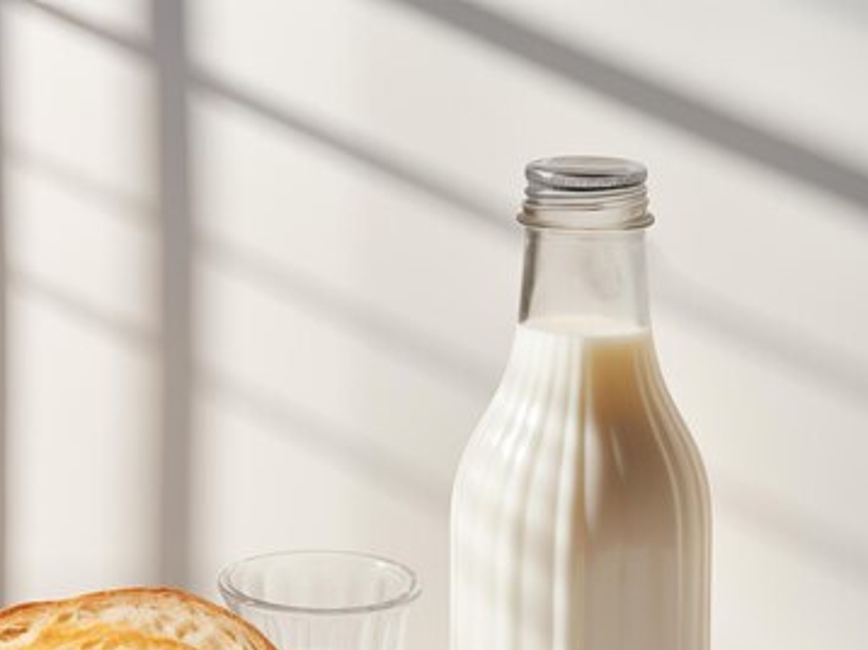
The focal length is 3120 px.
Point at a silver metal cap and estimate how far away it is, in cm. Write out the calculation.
Position in the image: (587, 195)
Edge pixels: (524, 192), (648, 195)
Span in pixels = √((648 - 524)² + (195 - 192)²) = 124 px
Physical span ≈ 3.9 cm
Distance = focal length × physical span / span in pixels = 3120 × 3.9 / 124 = 98.1 cm
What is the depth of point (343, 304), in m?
1.41
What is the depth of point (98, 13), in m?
1.50
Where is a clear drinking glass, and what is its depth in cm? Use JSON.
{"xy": [330, 624], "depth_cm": 120.8}
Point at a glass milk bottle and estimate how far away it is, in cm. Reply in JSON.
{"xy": [580, 595], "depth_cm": 98.8}
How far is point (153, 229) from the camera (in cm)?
150.0
